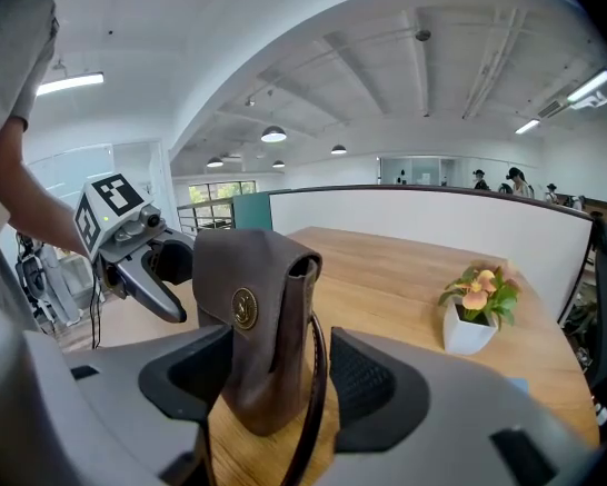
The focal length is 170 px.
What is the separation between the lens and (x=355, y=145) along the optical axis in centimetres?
554.0

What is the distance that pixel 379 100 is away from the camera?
12.229 ft

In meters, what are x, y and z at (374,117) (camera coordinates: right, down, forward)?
(2.486, -4.252, 4.798)

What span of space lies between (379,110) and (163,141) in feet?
19.11

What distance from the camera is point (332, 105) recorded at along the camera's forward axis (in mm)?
4011

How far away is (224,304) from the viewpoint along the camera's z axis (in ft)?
0.50

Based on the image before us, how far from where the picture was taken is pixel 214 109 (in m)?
1.54

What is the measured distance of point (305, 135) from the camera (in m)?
5.34

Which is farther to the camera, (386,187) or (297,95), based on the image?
(297,95)

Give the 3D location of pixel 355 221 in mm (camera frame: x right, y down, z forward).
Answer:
(268, -109, 855)

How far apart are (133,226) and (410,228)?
0.88m

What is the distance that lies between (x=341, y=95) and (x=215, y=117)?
11.033 feet

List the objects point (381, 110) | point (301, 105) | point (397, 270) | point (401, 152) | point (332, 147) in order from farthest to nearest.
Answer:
point (332, 147)
point (401, 152)
point (381, 110)
point (301, 105)
point (397, 270)

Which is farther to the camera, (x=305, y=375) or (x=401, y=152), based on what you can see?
(x=401, y=152)

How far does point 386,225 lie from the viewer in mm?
762

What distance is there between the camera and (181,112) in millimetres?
1838

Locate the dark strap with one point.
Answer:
[305, 437]

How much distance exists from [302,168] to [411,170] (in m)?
4.34
